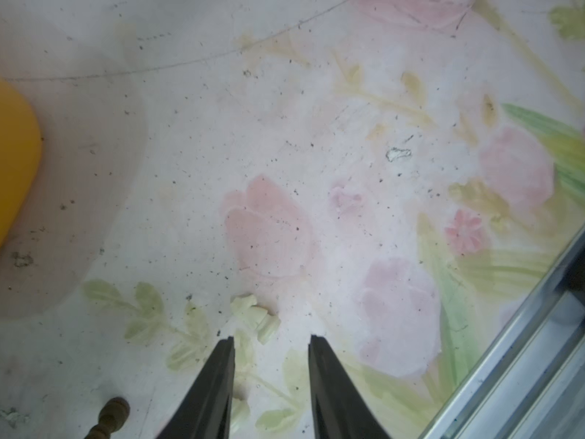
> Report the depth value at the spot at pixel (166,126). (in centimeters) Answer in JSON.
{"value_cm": 15.2}
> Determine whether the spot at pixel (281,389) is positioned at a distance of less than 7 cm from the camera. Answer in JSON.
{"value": false}
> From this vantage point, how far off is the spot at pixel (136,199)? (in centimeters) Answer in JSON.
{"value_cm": 14.9}
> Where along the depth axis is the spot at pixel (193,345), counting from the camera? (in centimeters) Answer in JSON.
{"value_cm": 15.5}
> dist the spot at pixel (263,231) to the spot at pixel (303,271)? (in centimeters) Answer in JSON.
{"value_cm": 3.7}
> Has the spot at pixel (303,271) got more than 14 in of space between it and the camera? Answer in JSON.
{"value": false}
